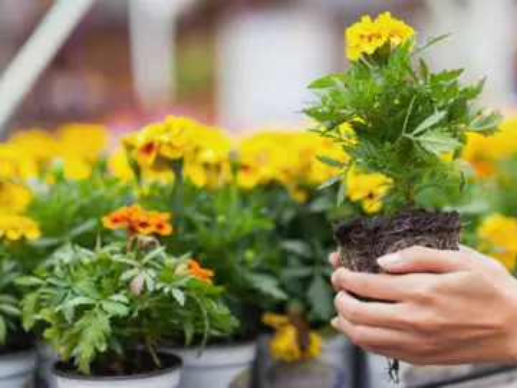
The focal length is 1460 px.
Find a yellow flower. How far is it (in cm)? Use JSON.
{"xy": [162, 142], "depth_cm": 128.1}
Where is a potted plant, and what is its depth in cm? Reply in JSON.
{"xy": [397, 140], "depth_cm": 114.3}
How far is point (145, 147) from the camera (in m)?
1.292
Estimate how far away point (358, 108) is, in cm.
113.1
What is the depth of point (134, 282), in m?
1.168
